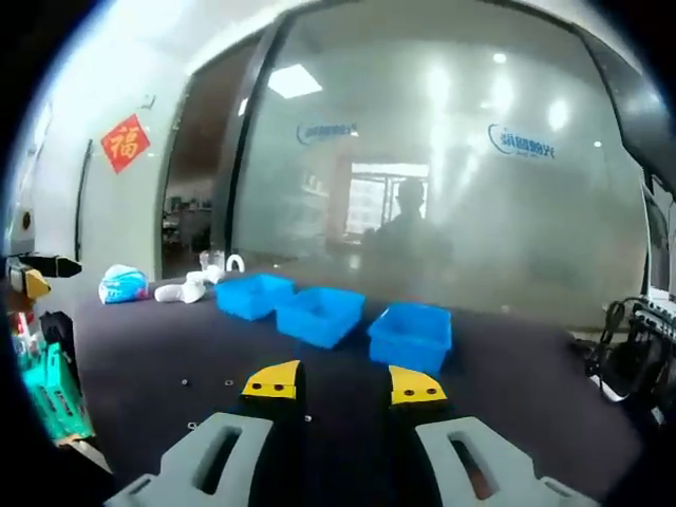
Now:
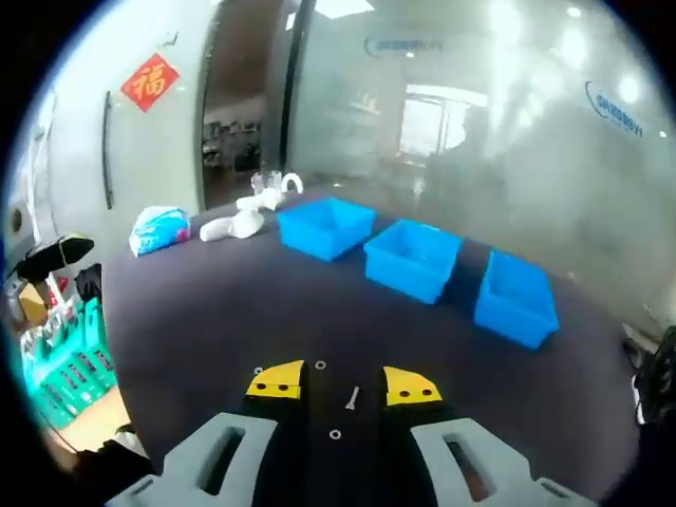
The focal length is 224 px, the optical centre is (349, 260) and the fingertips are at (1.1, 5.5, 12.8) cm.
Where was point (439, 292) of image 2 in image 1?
[338, 339]
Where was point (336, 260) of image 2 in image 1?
[258, 320]
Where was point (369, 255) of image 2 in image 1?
[278, 312]
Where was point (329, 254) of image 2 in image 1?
[251, 314]
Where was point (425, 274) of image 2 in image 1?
[326, 325]
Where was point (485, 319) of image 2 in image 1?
[379, 356]
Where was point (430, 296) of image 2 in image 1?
[329, 343]
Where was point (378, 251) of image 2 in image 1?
[285, 308]
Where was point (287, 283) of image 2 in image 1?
[217, 334]
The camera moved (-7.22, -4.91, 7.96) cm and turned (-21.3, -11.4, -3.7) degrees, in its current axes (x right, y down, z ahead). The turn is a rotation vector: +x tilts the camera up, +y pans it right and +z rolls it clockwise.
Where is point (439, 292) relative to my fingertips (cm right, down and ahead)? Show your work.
Match in image 1: (338, 339)
Lens distortion: too large to triangulate
Estimated depth ≈ 27.3 cm
Right of the camera ≈ 11.7 cm
Down from the camera ≈ 4.0 cm
From the fingertips = (right, down, depth) − fingertips = (11.7, 4.0, 27.3) − (1.1, 5.5, 12.8) = (10.6, -1.5, 14.5) cm
Between the fingers? no
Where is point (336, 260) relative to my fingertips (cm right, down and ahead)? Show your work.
Match in image 1: (258, 320)
Lens distortion: too large to triangulate
Estimated depth ≈ 36.1 cm
Right of the camera = (x − centre x) × depth / focal length = (336 − 349) × 36.1 / 224 = -2.1 cm
Down from the camera = (y − centre y) × depth / focal length = (260 − 260) × 36.1 / 224 = 0.0 cm
From the fingertips = (right, down, depth) − fingertips = (-2.1, 0.0, 36.1) − (1.1, 5.5, 12.8) = (-3.2, -5.5, 23.3) cm
Between the fingers? no
